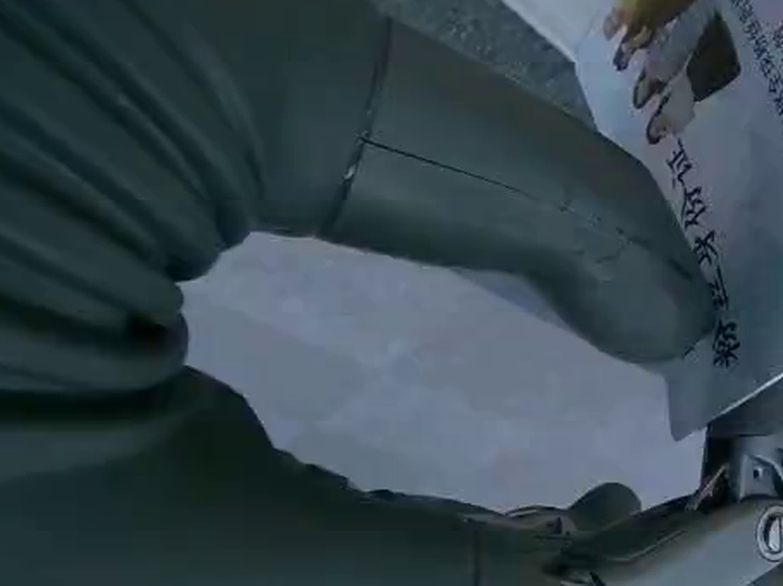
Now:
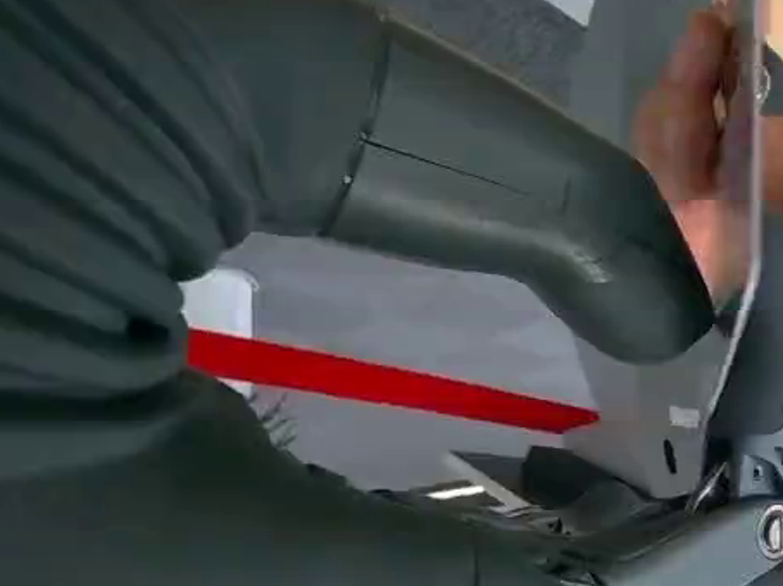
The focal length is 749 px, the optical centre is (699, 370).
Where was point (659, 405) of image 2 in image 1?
out of view
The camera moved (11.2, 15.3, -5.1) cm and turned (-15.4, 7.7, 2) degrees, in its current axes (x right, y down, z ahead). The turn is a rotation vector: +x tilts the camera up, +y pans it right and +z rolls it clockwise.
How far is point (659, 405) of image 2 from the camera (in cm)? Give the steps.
Match in image 1: out of view, so can't triangulate
Depth by eye ≈ 107.0 cm
